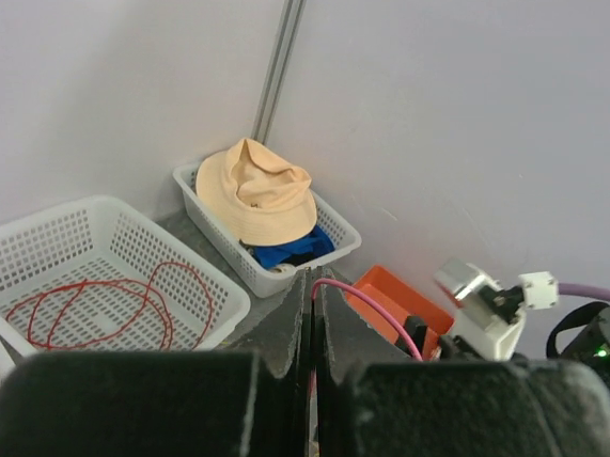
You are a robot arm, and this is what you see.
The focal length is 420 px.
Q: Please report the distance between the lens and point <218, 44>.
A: It's about 752 mm away.
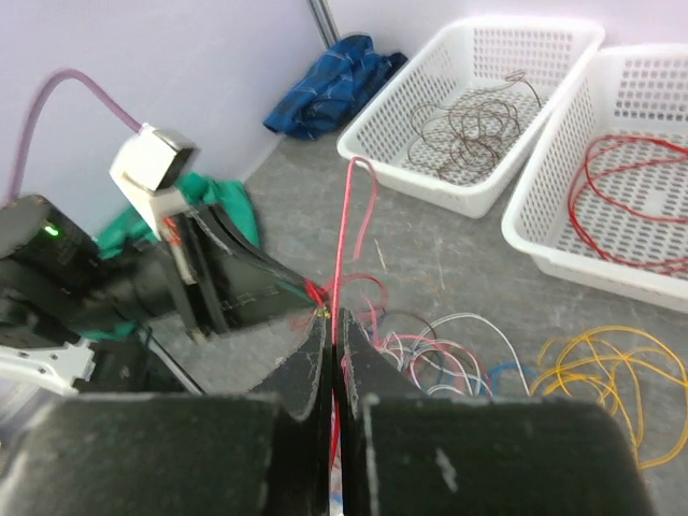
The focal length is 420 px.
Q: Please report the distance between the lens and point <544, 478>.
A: It's about 30 mm away.
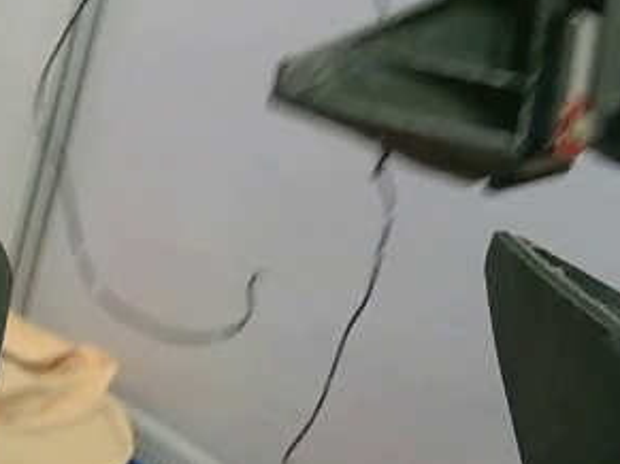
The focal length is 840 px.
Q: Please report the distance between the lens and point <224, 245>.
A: It's about 900 mm away.
